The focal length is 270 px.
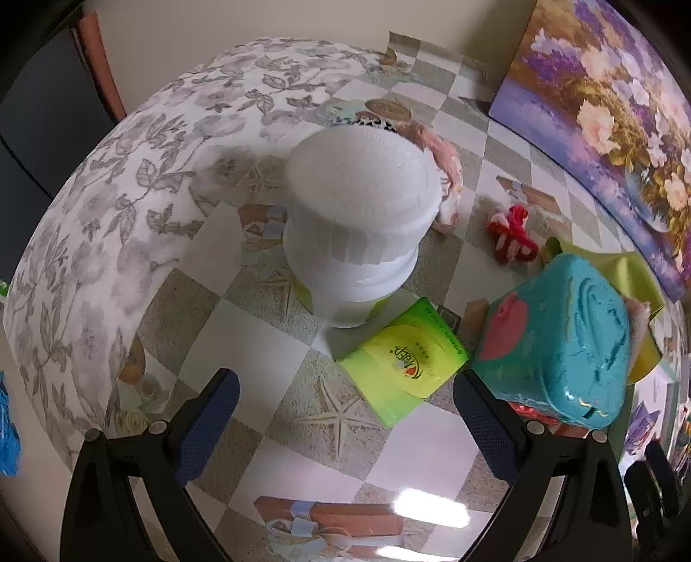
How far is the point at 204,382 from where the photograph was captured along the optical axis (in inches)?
5.58

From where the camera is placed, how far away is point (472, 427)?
88 millimetres

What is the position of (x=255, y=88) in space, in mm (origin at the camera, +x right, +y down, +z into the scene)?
(-111, -259, 242)

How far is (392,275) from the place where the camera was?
3.89 inches

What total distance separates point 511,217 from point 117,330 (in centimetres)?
31.9

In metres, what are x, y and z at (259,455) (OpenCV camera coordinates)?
(-0.050, 0.094, 0.131)

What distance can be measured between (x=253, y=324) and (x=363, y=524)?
0.483 feet

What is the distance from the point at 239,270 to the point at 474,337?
165 mm

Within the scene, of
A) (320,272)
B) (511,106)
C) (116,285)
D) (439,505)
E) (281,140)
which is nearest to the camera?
(320,272)

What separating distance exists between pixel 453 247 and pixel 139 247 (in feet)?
0.818

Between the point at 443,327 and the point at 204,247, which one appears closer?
the point at 443,327

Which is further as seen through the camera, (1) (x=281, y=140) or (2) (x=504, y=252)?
(1) (x=281, y=140)

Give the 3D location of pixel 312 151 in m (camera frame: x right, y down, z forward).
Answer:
(-0.010, -0.046, 0.074)

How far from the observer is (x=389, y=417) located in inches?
4.94

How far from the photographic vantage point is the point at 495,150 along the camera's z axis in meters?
0.235

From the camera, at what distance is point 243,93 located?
0.781ft

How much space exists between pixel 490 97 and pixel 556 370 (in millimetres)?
400

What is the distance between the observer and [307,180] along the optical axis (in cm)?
7.0

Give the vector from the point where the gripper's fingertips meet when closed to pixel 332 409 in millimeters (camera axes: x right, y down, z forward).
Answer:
(-6, 31, 14)

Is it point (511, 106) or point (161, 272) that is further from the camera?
point (511, 106)

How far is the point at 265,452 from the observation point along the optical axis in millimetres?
133

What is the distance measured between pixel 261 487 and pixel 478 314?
183 millimetres

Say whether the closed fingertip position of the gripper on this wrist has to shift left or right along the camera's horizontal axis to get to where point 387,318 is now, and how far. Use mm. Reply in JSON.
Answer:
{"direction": "right", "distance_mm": 27}

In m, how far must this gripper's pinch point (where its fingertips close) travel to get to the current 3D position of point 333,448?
0.054

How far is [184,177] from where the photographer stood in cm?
19.0

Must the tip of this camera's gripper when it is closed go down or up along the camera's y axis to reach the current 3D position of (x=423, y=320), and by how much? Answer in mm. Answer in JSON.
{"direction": "up", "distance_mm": 22}

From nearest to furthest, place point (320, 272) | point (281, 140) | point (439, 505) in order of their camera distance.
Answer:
1. point (320, 272)
2. point (439, 505)
3. point (281, 140)
